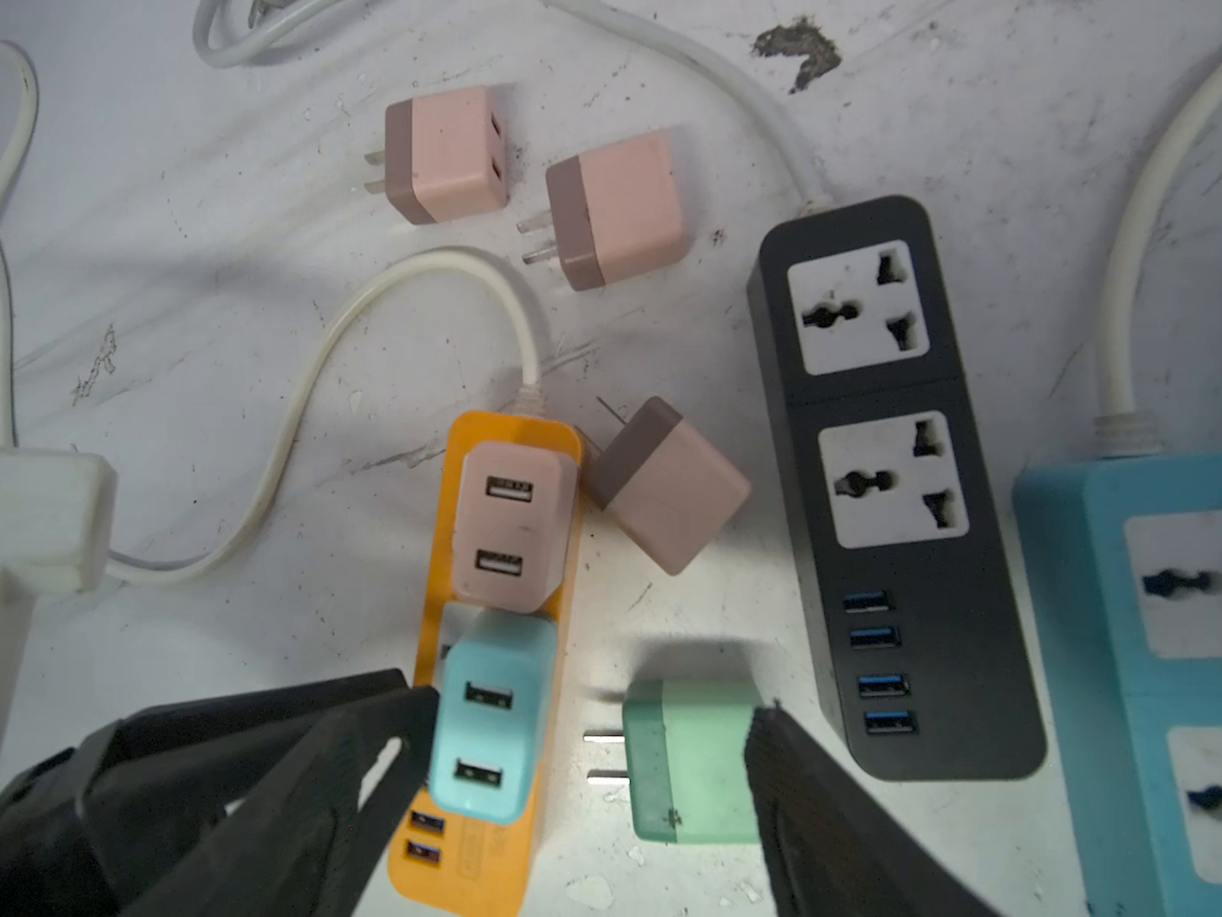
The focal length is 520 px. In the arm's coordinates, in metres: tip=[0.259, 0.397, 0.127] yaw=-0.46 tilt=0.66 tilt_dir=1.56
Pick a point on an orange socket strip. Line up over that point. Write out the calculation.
Orange socket strip: at (484, 842)
Where the gripper would land: (633, 617)
Gap right in the image ≈ -0.046 m
Gap up in the image ≈ -0.064 m
Image right, in the arm's axes = (cos(yaw), sin(yaw)) = (cos(-0.46), sin(-0.46)) = (0.896, -0.444)
Image up, in the arm's axes = (-sin(yaw), cos(yaw)) = (0.444, 0.896)
Move = gap right · image right + gap up · image up = -0.046 · (0.896, -0.444) + (-0.064) · (0.444, 0.896) = (-0.070, -0.037) m
Goal = tip + move = (0.259, 0.397) + (-0.070, -0.037) = (0.189, 0.360) m
Length of the move = √((-0.070)² + (-0.037)²) = 0.079 m
Lined up to begin with (within 0.02 m)? 0.079 ≥ 0.02, so no
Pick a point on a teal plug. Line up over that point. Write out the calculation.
Teal plug: at (493, 722)
Where the gripper would land: (633, 617)
Gap right in the image ≈ -0.025 m
Gap up in the image ≈ -0.011 m
Image right, in the arm's axes = (cos(yaw), sin(yaw)) = (cos(-0.46), sin(-0.46)) = (0.896, -0.444)
Image up, in the arm's axes = (-sin(yaw), cos(yaw)) = (0.444, 0.896)
Move = gap right · image right + gap up · image up = -0.025 · (0.896, -0.444) + (-0.011) · (0.444, 0.896) = (-0.027, 0.001) m
Goal = tip + move = (0.259, 0.397) + (-0.027, 0.001) = (0.232, 0.398) m
Length of the move = √((-0.027)² + 0.001²) = 0.027 m
Lined up to begin with (within 0.02 m)? 0.027 ≥ 0.02, so no
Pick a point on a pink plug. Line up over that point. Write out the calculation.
Pink plug: at (515, 539)
Where the gripper would land: (633, 617)
Gap right in the image ≈ -0.017 m
Gap up in the image ≈ 0.032 m
Image right, in the arm's axes = (cos(yaw), sin(yaw)) = (cos(-0.46), sin(-0.46)) = (0.896, -0.444)
Image up, in the arm's axes = (-sin(yaw), cos(yaw)) = (0.444, 0.896)
Move = gap right · image right + gap up · image up = -0.017 · (0.896, -0.444) + 0.032 · (0.444, 0.896) = (-0.001, 0.036) m
Goal = tip + move = (0.259, 0.397) + (-0.001, 0.036) = (0.258, 0.433) m
Length of the move = √((-0.001)² + 0.036²) = 0.036 m
Lined up to begin with (within 0.02 m)? 0.036 ≥ 0.02, so no
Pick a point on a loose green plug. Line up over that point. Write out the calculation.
Loose green plug: at (689, 762)
Where the gripper would land: (633, 617)
Gap right in the image ≈ 0.021 m
Gap up in the image ≈ -0.035 m
Image right, in the arm's axes = (cos(yaw), sin(yaw)) = (cos(-0.46), sin(-0.46)) = (0.896, -0.444)
Image up, in the arm's axes = (-sin(yaw), cos(yaw)) = (0.444, 0.896)
Move = gap right · image right + gap up · image up = 0.021 · (0.896, -0.444) + (-0.035) · (0.444, 0.896) = (0.003, -0.041) m
Goal = tip + move = (0.259, 0.397) + (0.003, -0.041) = (0.262, 0.356) m
Length of the move = √(0.003² + (-0.041)²) = 0.041 m
Lined up to begin with (within 0.02 m)? 0.041 ≥ 0.02, so no
